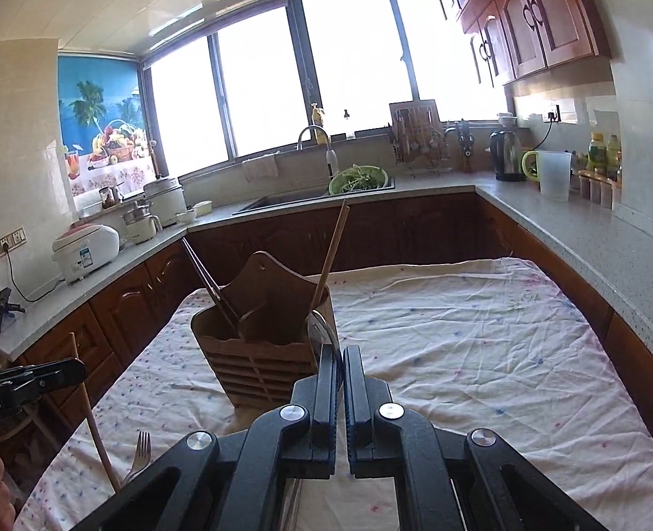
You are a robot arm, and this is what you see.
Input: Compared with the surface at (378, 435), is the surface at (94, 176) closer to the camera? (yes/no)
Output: no
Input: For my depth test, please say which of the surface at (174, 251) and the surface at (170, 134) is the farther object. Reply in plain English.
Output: Comparing the surface at (170, 134) and the surface at (174, 251), the more distant object is the surface at (170, 134).
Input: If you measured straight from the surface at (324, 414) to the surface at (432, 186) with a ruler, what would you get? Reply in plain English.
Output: From the surface at (324, 414) to the surface at (432, 186) it is 126 centimeters.
